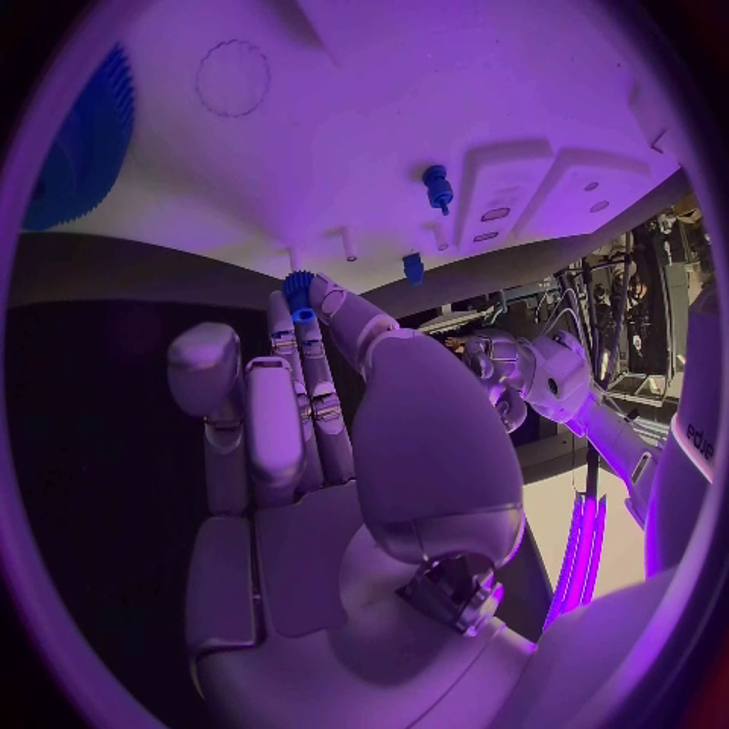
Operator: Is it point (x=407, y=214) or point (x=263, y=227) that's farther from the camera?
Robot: Point (x=407, y=214).
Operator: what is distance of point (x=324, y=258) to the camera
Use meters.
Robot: Roughly 0.165 m.
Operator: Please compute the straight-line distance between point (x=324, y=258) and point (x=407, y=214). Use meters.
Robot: Roughly 0.075 m.
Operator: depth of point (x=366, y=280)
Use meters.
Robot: Roughly 0.240 m.
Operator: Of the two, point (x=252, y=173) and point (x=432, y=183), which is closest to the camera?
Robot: Point (x=252, y=173).
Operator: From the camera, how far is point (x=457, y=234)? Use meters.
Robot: Roughly 0.159 m.
